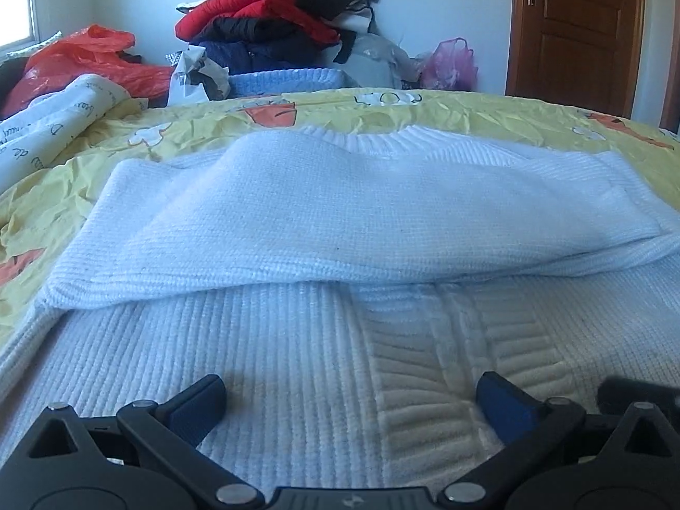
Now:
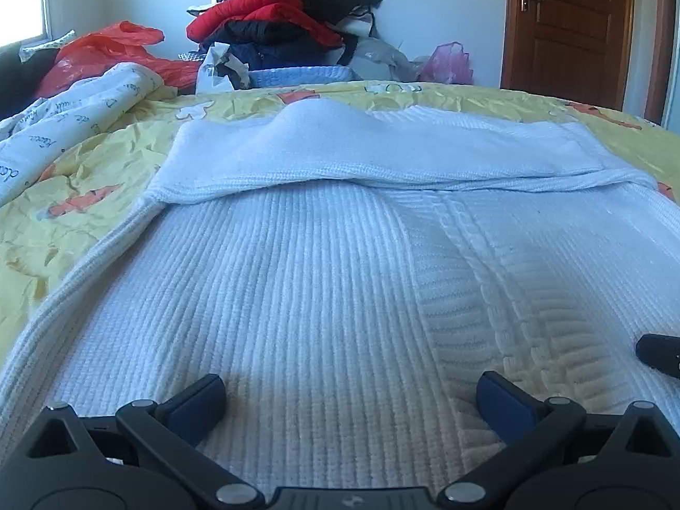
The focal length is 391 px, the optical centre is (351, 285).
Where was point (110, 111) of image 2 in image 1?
[55, 140]
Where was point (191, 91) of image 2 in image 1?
[163, 102]
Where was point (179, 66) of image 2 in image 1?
[151, 73]
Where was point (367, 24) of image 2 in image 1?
[366, 19]
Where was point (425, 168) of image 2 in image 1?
[419, 254]
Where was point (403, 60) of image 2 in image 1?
[403, 57]
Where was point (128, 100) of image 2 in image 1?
[78, 123]
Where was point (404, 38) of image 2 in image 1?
[404, 34]
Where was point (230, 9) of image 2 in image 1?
[219, 5]
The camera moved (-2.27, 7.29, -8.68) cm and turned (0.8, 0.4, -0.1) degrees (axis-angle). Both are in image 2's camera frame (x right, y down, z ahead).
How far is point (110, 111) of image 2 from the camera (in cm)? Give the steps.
Match in image 1: (55, 140)
Lens distortion: too large to triangulate
Estimated depth ≈ 44.4 cm
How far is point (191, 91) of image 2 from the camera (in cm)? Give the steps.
Match in image 1: (163, 102)
Lens distortion: too large to triangulate
Estimated depth ≈ 73.6 cm
